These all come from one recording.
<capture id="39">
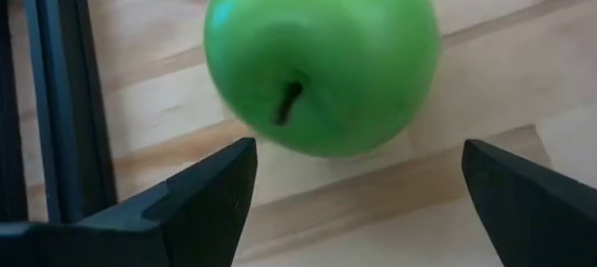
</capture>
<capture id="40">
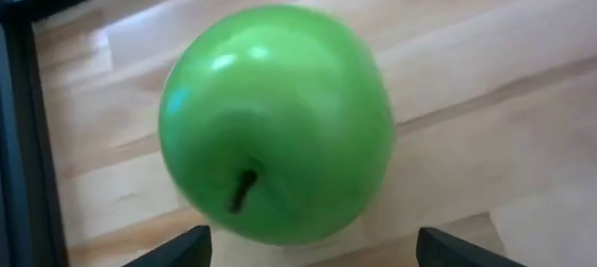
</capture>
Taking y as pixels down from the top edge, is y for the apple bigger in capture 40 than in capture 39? yes
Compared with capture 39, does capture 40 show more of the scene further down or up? up
